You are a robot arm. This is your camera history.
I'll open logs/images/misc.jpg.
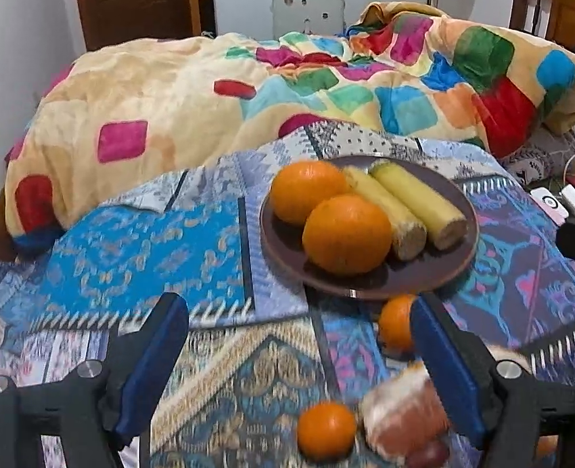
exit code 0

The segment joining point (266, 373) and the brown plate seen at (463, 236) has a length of 19.8 centimeters.
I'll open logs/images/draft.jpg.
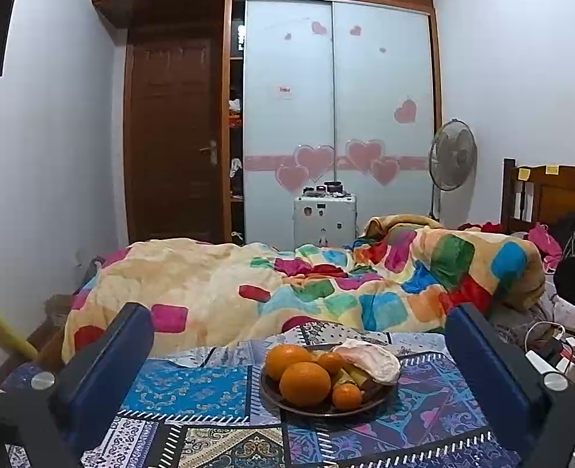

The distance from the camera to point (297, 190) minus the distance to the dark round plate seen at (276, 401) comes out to 192.5 centimeters.
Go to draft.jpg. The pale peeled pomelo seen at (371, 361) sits 44.7 centimeters from the camera.
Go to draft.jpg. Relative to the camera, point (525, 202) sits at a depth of 154.0 centimeters.
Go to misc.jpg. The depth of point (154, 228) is 32.9 centimeters.
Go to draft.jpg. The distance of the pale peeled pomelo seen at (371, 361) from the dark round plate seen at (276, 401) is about 13.6 centimeters.
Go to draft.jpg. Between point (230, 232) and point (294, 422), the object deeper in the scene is point (230, 232).
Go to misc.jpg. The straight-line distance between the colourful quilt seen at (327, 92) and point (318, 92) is 1.8 centimeters.
